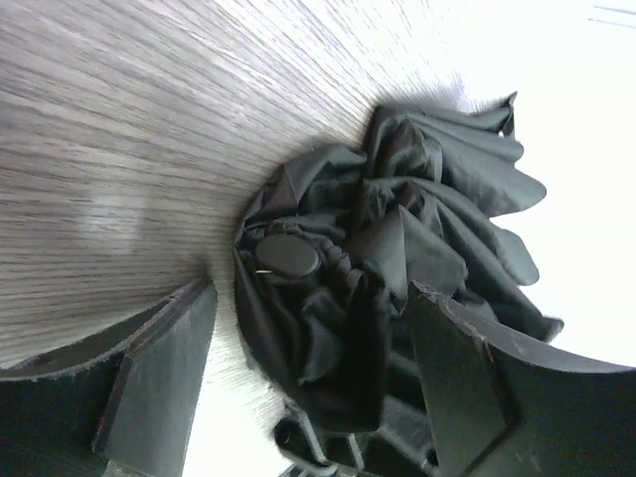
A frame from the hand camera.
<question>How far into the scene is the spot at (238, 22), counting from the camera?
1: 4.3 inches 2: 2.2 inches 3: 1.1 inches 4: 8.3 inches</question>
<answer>1</answer>
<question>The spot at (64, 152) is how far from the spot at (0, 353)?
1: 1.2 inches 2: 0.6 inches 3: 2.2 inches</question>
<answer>3</answer>
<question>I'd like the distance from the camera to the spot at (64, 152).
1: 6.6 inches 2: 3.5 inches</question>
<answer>2</answer>
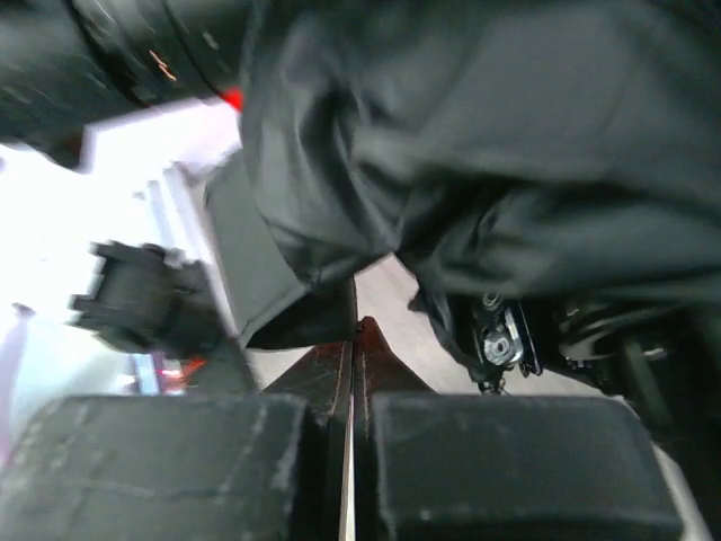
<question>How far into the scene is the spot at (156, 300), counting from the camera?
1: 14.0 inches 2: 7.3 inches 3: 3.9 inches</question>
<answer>1</answer>
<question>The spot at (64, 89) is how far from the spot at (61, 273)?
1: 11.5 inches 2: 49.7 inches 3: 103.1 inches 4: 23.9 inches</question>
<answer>4</answer>
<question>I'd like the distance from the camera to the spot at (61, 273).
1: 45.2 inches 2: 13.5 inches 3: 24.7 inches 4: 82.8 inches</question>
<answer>3</answer>
